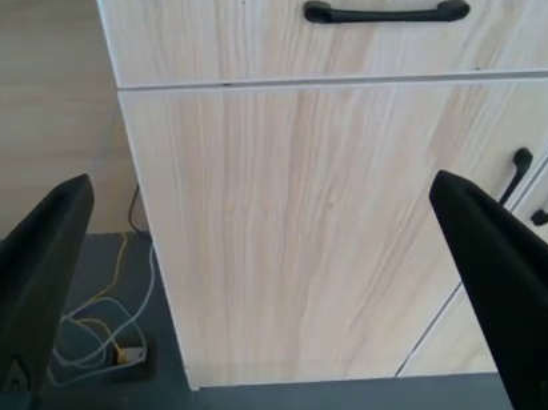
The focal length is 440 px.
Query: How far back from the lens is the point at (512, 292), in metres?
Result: 0.094 metres
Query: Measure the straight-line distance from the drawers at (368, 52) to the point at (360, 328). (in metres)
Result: 0.701 metres
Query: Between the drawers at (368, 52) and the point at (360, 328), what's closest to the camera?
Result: the drawers at (368, 52)
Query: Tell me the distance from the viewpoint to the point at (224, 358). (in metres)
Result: 0.945 metres
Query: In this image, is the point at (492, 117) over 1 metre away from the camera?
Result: no
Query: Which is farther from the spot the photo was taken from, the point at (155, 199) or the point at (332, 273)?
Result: the point at (332, 273)
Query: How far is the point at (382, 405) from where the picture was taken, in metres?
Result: 1.050 metres
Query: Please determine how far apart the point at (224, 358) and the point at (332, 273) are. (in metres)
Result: 0.359 metres
